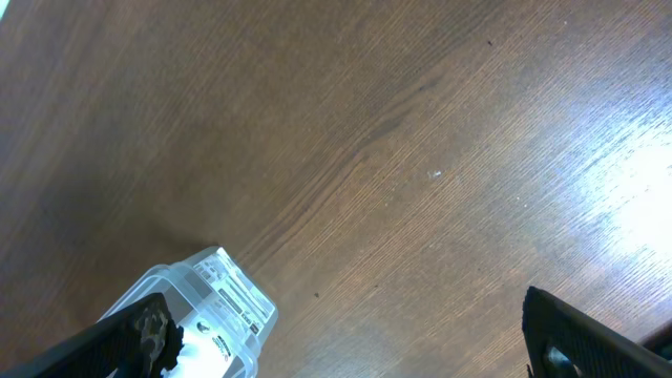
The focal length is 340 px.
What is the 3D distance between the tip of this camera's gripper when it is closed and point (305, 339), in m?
0.33

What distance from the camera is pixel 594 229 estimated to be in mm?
310

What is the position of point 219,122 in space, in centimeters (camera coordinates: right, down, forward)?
(-12.0, -6.9, 36.1)

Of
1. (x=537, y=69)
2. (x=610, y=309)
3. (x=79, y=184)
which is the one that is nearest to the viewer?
(x=537, y=69)

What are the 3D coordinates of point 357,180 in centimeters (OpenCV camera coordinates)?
(2.5, -0.8, 34.3)

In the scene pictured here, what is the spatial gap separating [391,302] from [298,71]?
0.26 meters

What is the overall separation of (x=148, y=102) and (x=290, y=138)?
167 millimetres

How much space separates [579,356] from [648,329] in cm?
36.2

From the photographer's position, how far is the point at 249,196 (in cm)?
37.0

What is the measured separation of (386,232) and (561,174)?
16.8 cm

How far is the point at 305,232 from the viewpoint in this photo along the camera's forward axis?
36.5 centimetres

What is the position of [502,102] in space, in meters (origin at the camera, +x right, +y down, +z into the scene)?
(0.153, -0.077, 0.305)

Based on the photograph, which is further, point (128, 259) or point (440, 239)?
point (128, 259)

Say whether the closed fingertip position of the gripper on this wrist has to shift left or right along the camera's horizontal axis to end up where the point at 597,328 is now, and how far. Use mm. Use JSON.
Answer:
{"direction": "right", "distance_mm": 53}

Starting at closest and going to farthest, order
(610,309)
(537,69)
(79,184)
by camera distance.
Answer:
(537,69) → (610,309) → (79,184)

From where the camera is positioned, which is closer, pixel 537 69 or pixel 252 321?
pixel 537 69

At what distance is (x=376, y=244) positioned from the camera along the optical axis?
0.35 m

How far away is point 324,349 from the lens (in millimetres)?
386

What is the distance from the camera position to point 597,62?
0.29 metres

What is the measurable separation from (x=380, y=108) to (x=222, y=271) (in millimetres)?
232

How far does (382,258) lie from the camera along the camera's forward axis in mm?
354

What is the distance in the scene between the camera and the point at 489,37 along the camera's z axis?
29.8cm

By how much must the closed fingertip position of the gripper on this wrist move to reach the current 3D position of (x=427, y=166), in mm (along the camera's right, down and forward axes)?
(92, -55, 233)

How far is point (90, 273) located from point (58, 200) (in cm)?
10.1

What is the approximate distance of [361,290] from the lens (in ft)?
1.20

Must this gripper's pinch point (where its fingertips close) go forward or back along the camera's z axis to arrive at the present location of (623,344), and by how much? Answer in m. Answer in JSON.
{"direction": "back", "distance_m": 0.033}

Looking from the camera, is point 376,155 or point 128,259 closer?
point 376,155
